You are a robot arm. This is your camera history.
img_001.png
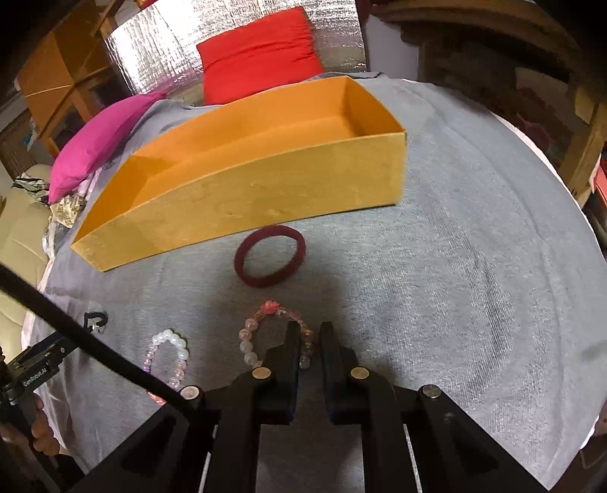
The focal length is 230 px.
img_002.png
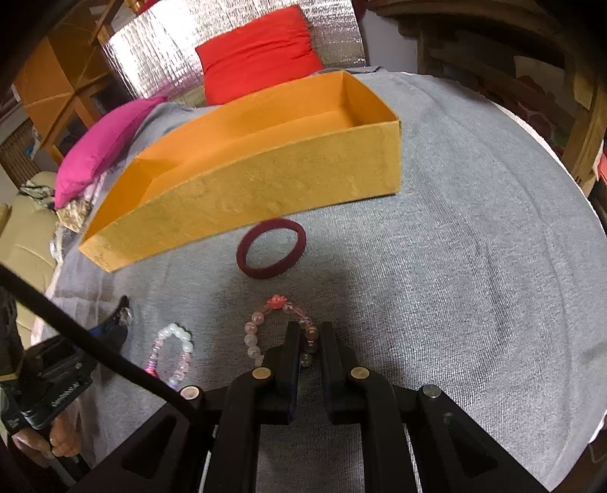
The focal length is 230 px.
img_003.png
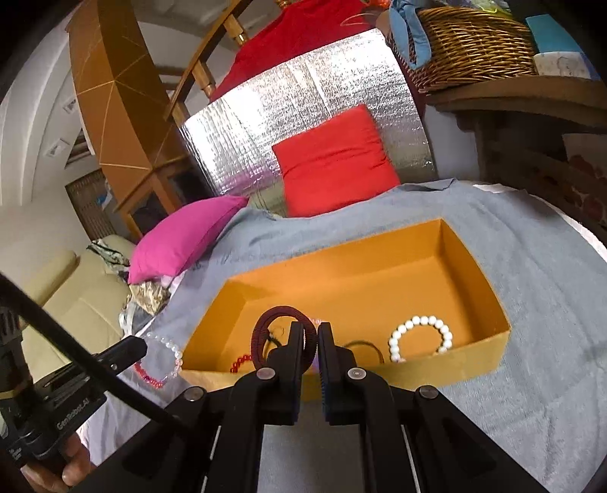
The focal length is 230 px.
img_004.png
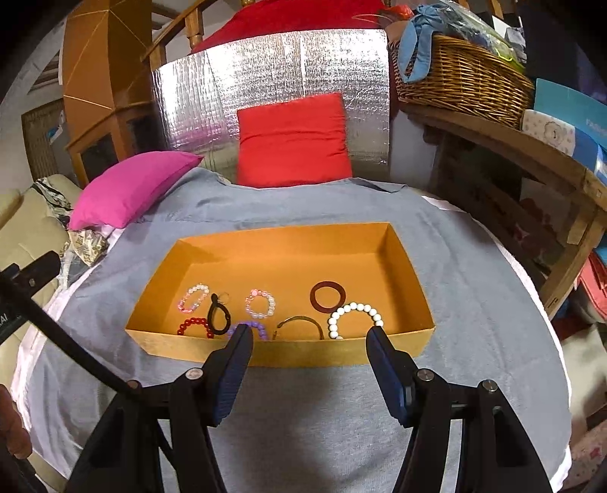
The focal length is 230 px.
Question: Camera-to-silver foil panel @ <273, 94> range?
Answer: Approx. 728 mm

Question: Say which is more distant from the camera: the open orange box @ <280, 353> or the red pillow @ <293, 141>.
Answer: The red pillow

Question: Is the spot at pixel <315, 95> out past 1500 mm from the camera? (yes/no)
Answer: No

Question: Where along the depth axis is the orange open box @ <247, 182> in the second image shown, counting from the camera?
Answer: Approx. 150 mm

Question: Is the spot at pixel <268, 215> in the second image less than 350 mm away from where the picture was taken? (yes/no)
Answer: Yes

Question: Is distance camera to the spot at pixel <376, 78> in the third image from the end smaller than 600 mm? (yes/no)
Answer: Yes

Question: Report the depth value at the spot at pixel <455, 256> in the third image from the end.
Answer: Approx. 130 mm

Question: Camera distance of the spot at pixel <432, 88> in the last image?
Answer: Approx. 408 mm

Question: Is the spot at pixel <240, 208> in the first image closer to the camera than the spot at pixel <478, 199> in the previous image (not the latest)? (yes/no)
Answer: Yes

